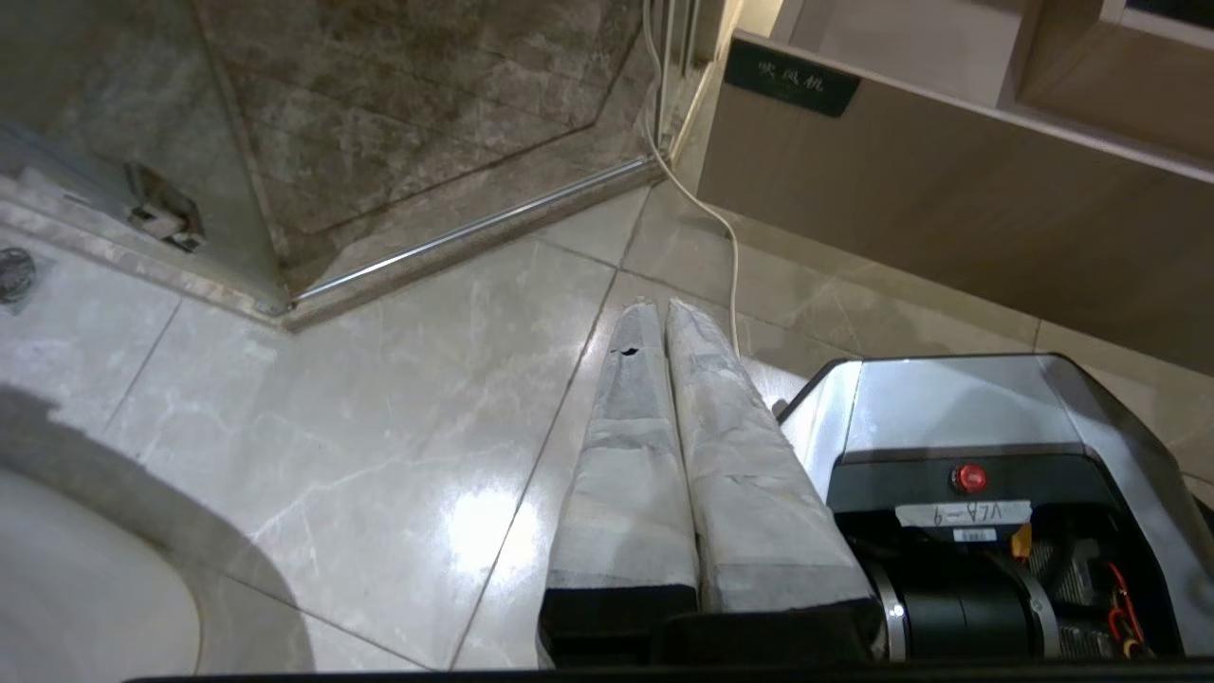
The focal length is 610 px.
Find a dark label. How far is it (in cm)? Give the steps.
Pixel: (764, 72)
Edge pixels: (727, 59), (851, 99)
Size in pixels = sqrt((851 - 727)**2 + (99 - 59)**2) = 130 px
True size ~ 9.8 cm
Depth = focal length * true size / size in pixels = 610 * 9.8 / 130 = 46.0 cm
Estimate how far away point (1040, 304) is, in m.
0.63
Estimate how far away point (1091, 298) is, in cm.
59.0
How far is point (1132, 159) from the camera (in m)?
0.42
